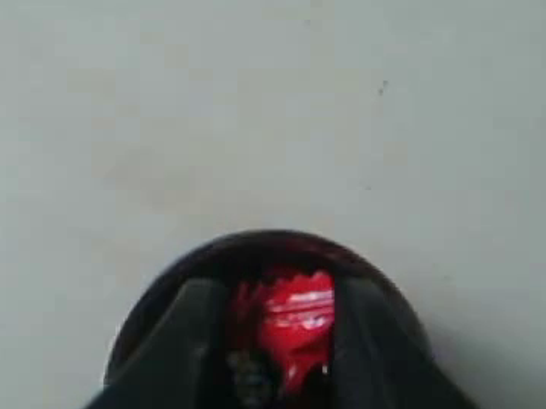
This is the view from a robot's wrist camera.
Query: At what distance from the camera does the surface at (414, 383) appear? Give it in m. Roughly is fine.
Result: 0.09 m
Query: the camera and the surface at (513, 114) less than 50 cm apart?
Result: yes
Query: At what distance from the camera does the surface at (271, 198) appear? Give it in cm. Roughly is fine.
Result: 24 cm
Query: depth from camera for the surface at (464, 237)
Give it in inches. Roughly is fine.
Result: 9 in
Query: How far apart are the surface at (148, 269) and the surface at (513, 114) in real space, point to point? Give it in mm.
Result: 130 mm
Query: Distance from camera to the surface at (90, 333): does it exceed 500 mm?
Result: no
